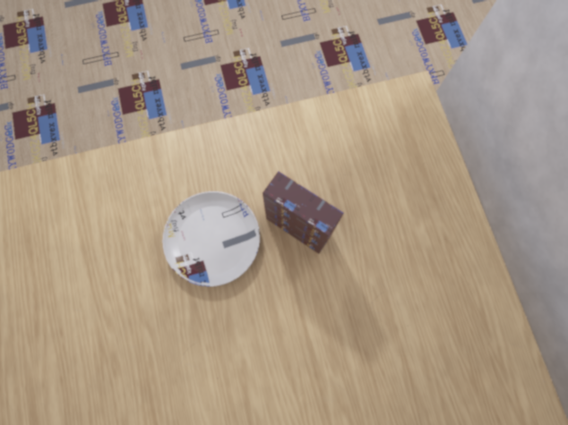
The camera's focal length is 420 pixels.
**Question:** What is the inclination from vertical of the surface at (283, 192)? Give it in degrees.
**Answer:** 90

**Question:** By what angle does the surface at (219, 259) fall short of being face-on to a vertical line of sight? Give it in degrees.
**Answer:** 0

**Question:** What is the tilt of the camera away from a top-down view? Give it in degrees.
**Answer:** 15

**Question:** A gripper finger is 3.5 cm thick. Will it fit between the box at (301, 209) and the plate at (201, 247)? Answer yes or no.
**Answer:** no

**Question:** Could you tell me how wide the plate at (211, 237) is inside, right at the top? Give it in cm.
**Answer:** 15.1

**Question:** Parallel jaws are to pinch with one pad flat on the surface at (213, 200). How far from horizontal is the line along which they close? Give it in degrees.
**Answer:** 54

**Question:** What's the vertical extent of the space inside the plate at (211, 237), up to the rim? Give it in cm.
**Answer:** 1.8

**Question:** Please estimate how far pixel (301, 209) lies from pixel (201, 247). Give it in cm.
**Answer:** 21.2

